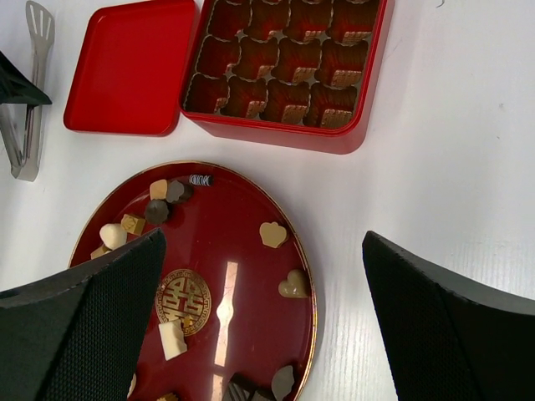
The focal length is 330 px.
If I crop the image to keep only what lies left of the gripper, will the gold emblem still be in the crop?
yes
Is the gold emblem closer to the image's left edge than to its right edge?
yes
